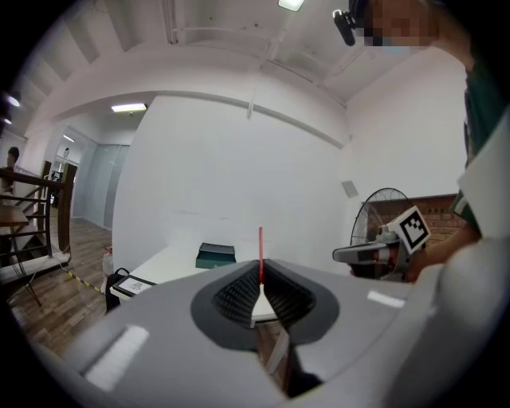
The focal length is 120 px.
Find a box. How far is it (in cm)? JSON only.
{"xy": [216, 256], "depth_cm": 74.0}
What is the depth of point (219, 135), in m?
0.912
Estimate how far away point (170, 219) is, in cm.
77.8
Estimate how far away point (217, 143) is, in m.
0.905
